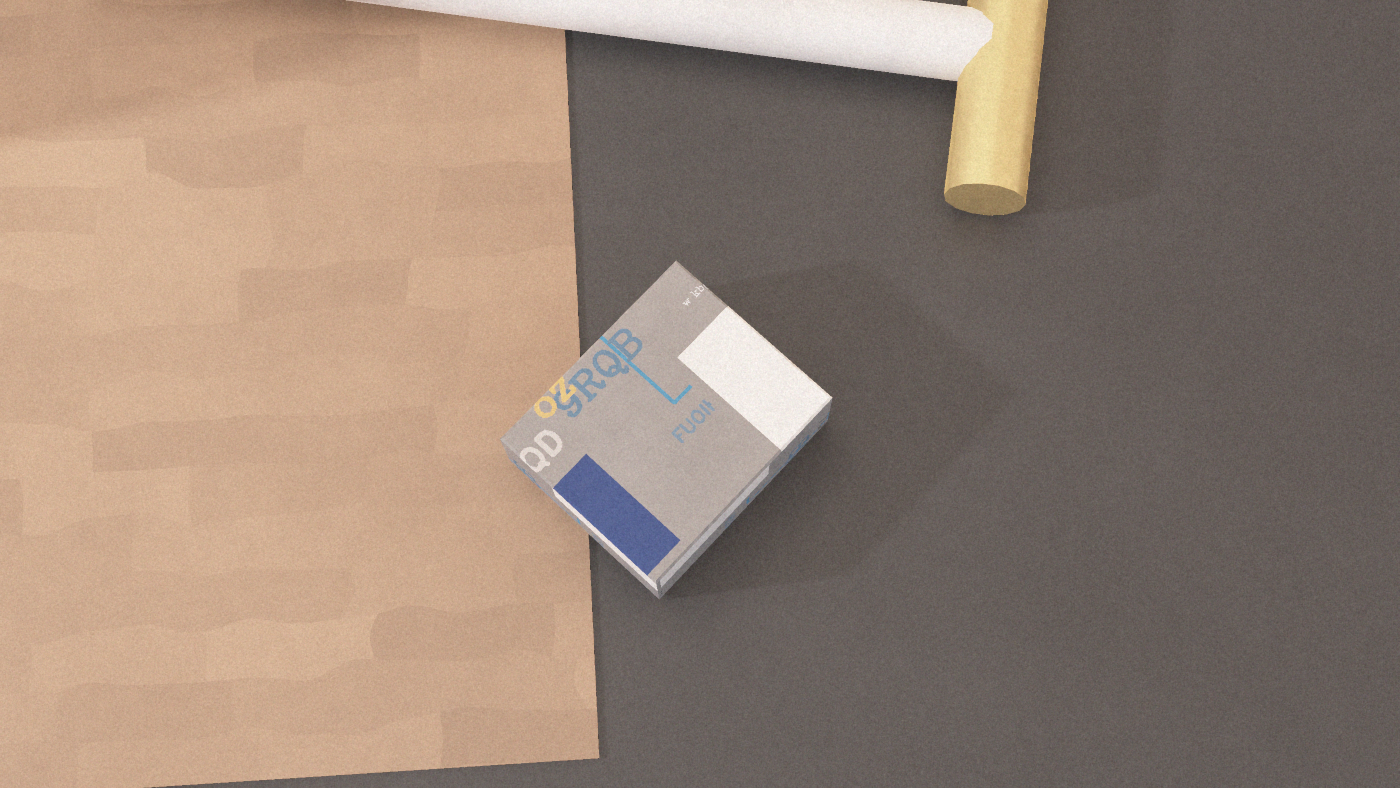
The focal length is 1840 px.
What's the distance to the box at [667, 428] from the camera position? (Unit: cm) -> 56.9
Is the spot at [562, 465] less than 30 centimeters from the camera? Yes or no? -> No
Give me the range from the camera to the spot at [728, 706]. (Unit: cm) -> 57.7
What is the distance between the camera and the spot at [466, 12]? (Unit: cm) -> 62.7
